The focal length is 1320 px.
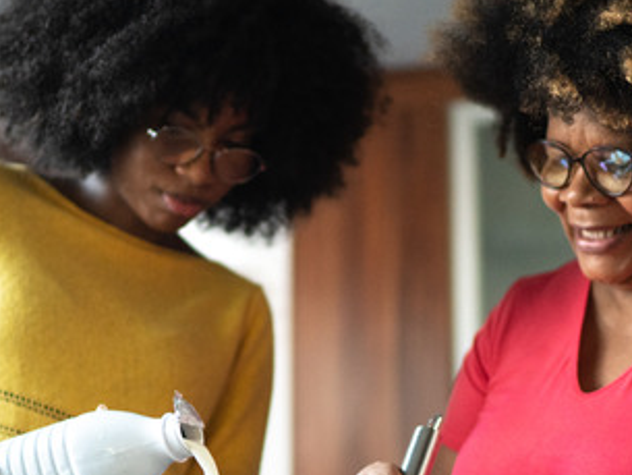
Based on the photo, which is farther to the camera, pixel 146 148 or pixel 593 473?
pixel 146 148

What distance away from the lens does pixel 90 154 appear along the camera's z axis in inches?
69.3

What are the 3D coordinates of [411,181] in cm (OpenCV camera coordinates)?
(29, -17, 409)

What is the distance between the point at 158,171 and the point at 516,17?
0.47 metres

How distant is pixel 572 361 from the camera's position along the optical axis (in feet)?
4.65

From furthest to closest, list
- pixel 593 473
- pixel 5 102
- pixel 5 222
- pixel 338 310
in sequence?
pixel 338 310 > pixel 5 102 > pixel 5 222 > pixel 593 473

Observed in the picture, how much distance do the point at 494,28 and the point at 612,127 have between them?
10.3 inches

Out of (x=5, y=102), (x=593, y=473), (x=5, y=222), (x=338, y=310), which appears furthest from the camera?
(x=338, y=310)

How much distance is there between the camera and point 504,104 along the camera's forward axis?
162 cm

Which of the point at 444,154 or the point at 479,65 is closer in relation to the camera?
the point at 479,65

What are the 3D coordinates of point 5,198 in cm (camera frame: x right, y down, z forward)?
(-36, -5, 155)

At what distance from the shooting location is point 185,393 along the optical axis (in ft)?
5.13

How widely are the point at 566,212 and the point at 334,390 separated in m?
2.64

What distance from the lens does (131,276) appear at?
159 cm

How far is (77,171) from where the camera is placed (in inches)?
70.0

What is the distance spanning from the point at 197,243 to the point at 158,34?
2435 millimetres

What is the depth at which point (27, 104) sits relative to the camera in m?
1.80

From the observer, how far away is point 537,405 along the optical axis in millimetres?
1411

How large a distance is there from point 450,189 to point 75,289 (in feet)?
8.64

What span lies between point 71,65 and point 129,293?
0.36 meters

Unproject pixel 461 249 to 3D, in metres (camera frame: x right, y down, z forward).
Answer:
(0.44, 0.04, 4.01)

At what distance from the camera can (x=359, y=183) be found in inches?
161

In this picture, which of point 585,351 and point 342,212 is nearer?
point 585,351
